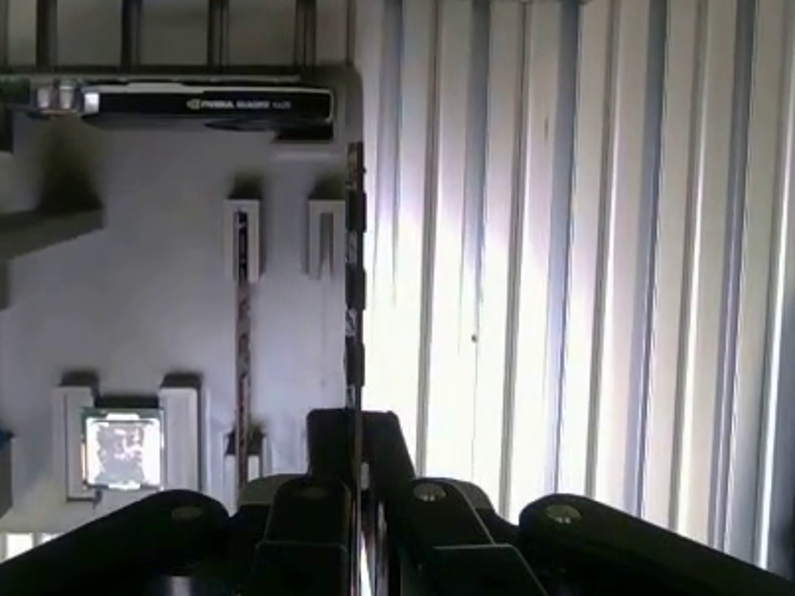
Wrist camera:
the square silver processor chip at <121, 437> width	35 mm
camera range to the square silver processor chip at <121, 437>	346 mm
